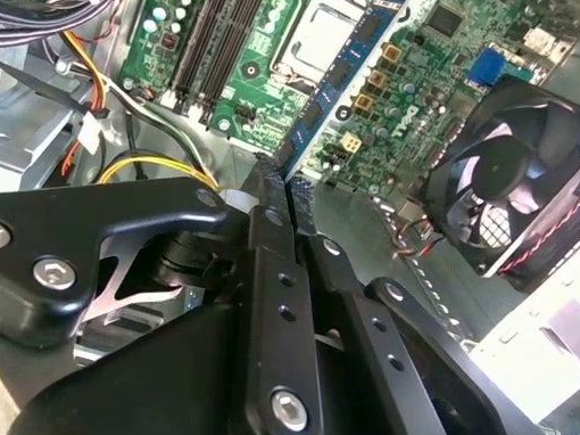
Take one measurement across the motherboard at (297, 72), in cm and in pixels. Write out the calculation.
True size ≈ 28.0 cm
Opposite edges: (122, 72), (549, 72)
Apparent size = 549 - 122 = 427 px
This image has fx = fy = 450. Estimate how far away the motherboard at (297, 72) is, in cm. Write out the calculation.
Distance from the camera = focal length * true size / apparent size = 450 * 28.0 / 427 = 29.5 cm
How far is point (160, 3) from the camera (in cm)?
28.3
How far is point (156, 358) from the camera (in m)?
0.070
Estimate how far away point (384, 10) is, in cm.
14.9
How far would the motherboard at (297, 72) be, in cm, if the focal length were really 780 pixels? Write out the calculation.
Distance from the camera = focal length * true size / apparent size = 780 * 28.0 / 427 = 51.1 cm
